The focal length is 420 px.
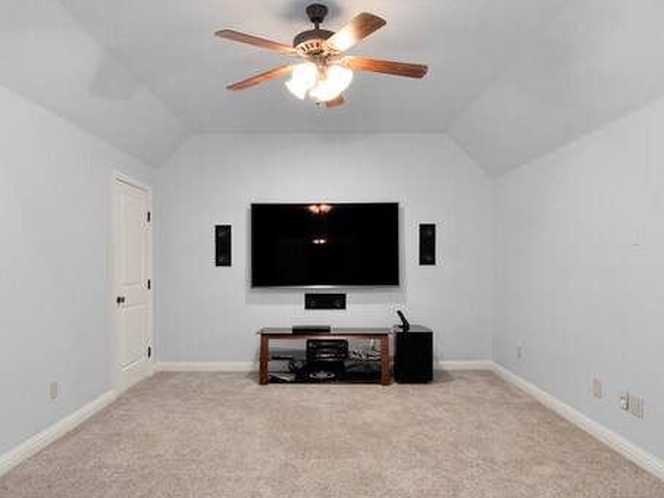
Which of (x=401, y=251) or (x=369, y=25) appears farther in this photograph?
(x=401, y=251)

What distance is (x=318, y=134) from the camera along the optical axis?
15.7 feet

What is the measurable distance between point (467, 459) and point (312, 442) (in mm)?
995

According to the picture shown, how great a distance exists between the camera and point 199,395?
378 centimetres

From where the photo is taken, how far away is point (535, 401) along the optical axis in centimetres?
361

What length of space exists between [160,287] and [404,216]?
112 inches

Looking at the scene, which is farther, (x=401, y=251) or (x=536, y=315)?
(x=401, y=251)

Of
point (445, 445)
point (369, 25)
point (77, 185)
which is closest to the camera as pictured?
point (369, 25)

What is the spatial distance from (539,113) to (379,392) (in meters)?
2.71

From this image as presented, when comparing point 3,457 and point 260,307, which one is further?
point 260,307

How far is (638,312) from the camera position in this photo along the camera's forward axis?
256cm

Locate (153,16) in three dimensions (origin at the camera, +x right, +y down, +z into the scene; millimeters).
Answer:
(-1046, -1352, 2554)

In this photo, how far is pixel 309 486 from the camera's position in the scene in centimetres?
219

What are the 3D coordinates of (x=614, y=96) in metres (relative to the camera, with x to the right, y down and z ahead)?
(1.71, -0.92, 2.64)

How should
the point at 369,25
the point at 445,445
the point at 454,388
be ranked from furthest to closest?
the point at 454,388, the point at 445,445, the point at 369,25

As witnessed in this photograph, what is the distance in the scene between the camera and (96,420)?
3.18 meters

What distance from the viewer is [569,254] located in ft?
10.9

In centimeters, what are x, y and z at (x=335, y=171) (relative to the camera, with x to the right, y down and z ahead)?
(4, -86, 479)

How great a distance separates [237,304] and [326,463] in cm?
254

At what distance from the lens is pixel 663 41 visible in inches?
85.2

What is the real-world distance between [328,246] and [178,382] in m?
2.11

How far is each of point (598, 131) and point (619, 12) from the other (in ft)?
3.00

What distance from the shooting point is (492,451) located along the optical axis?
262 centimetres
